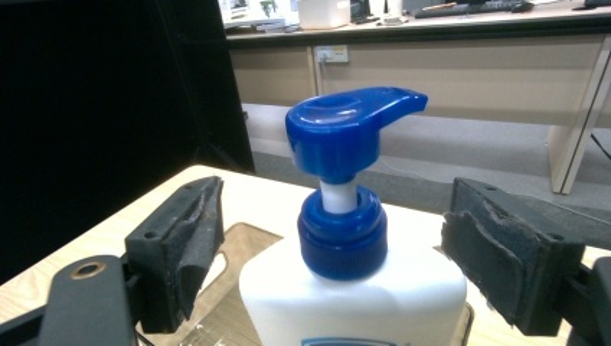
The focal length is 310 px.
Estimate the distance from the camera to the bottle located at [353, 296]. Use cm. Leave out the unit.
12.2
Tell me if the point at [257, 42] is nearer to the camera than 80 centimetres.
Nope
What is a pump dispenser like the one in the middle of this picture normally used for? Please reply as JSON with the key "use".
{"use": "dispensing a liquid such as soap or lotion by pressing down the top"}
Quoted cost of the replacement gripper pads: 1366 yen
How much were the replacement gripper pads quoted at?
1366 yen
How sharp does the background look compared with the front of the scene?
Slightly softer, but still recognisable
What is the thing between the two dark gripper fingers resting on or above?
It is at a light wood-coloured table, with a brownish tray-like item beneath or behind it.
